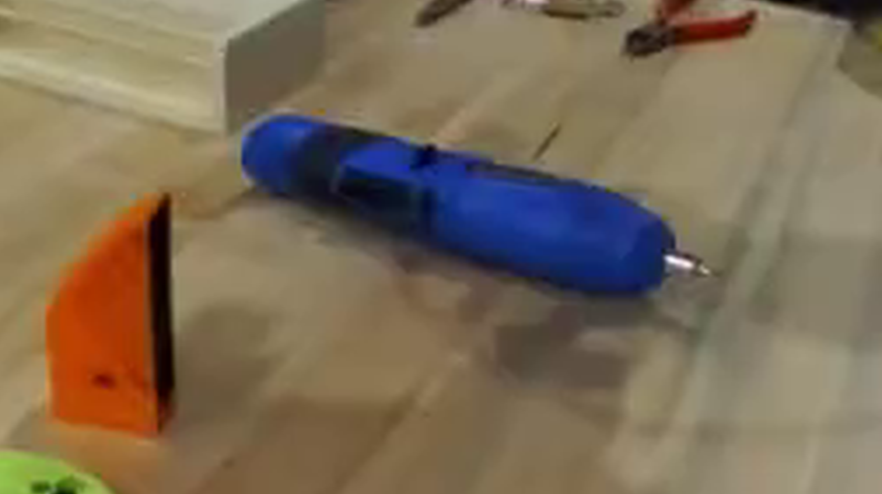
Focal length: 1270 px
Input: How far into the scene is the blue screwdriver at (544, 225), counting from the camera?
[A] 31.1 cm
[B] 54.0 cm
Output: [B]
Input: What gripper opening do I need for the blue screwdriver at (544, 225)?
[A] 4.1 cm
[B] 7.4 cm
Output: [A]
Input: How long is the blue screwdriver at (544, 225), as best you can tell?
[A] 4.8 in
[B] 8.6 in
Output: [B]
